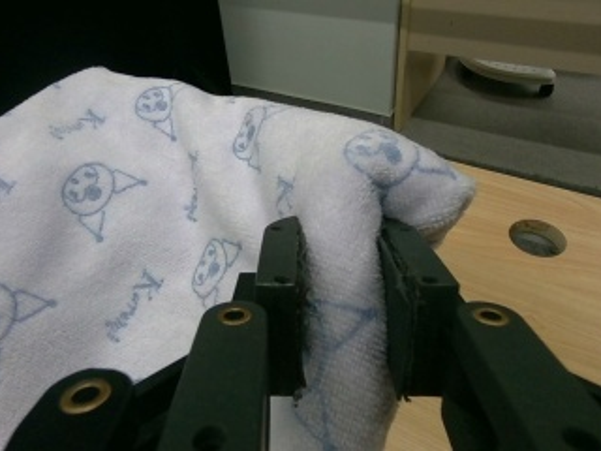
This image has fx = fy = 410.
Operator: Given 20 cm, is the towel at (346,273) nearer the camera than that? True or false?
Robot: true
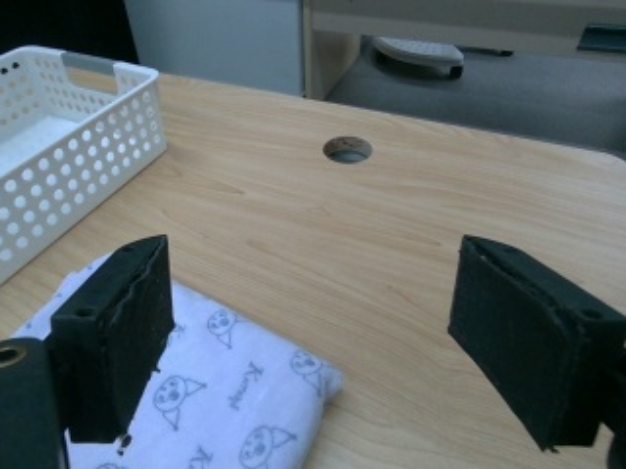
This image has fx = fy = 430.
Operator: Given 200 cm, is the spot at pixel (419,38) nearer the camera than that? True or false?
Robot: true
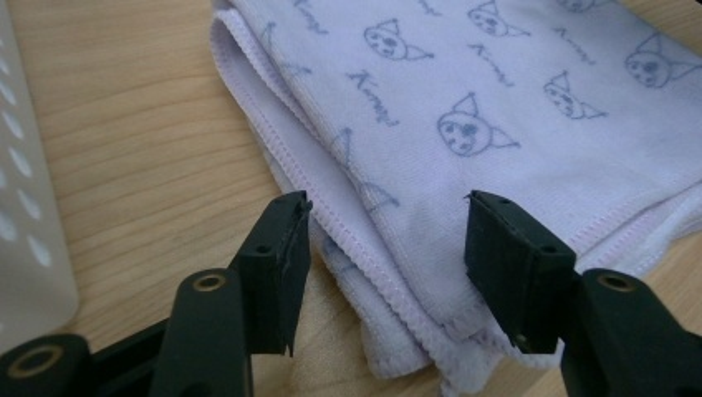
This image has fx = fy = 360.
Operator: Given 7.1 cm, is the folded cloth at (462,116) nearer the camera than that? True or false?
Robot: false
